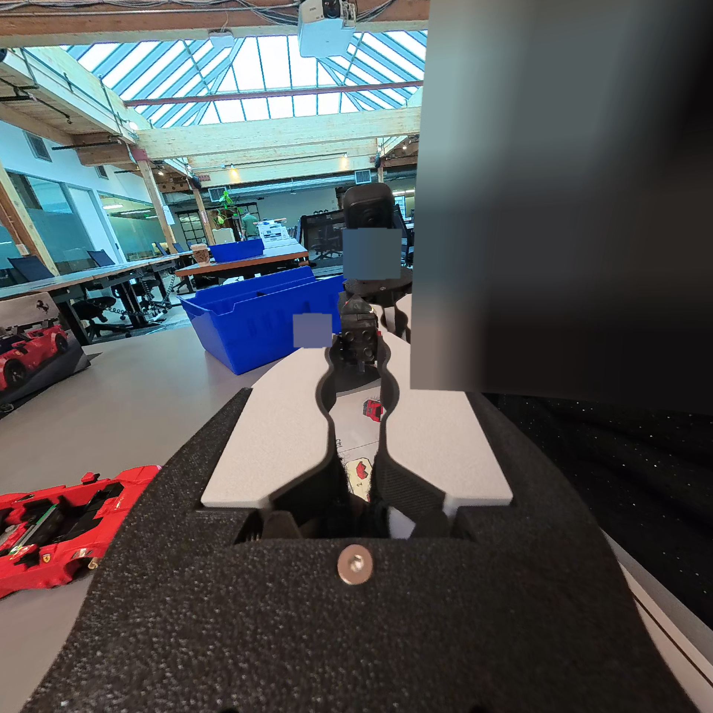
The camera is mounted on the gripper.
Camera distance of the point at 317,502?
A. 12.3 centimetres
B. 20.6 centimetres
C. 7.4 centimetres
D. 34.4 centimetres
C
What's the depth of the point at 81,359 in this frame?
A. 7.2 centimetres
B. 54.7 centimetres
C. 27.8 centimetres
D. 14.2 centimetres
B
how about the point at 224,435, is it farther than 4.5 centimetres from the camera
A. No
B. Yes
B
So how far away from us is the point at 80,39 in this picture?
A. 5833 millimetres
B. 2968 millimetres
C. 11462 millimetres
B
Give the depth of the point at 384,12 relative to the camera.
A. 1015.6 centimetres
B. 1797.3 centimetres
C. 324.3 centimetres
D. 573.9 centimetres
C
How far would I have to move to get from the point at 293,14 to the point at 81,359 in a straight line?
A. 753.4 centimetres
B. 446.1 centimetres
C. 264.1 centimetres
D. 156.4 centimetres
B
